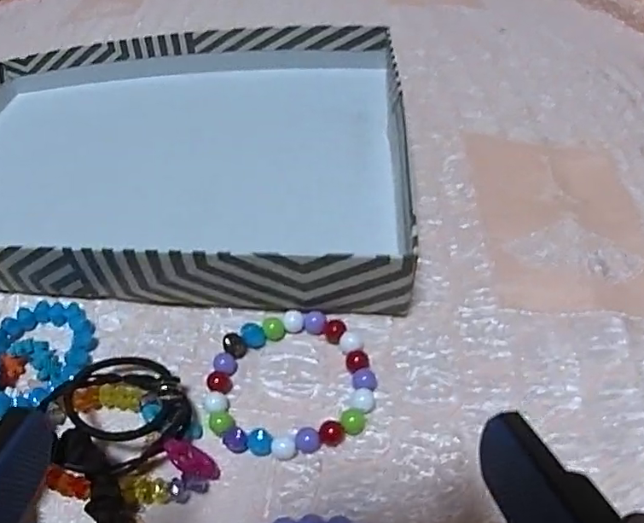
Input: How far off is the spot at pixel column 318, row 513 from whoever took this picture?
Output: 168 millimetres
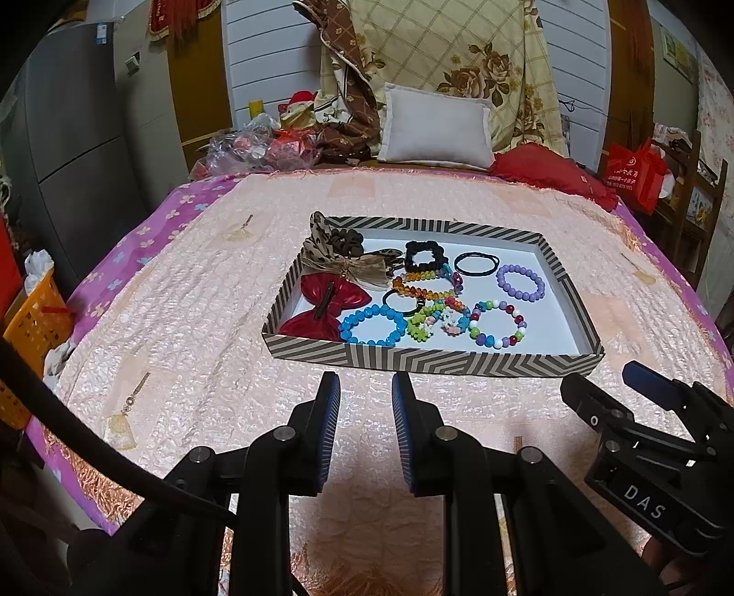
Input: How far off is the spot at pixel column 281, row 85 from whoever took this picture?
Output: 879 millimetres
